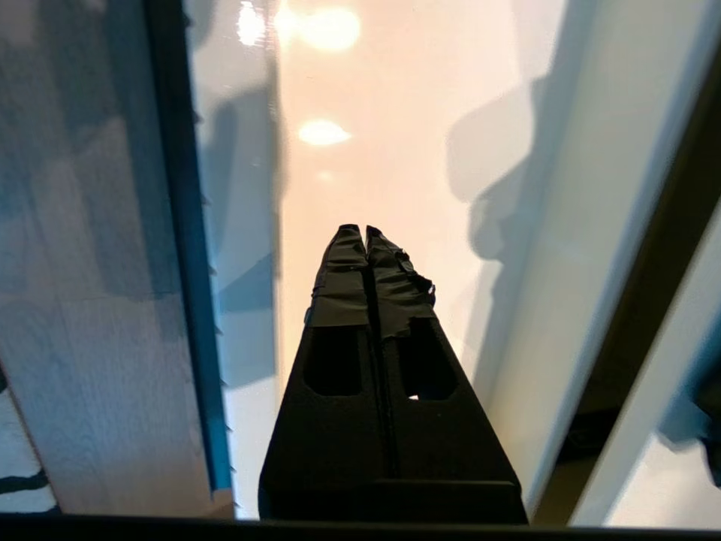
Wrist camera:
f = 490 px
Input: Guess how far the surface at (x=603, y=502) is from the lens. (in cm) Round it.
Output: around 28cm
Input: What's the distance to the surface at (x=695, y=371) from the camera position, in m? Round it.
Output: around 0.23m
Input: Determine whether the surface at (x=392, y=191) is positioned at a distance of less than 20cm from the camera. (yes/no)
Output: no
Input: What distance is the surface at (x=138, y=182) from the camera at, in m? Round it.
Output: around 0.50m
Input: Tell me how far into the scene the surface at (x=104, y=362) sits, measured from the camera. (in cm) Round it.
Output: around 59cm
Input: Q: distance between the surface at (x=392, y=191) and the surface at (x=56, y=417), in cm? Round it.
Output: around 59cm
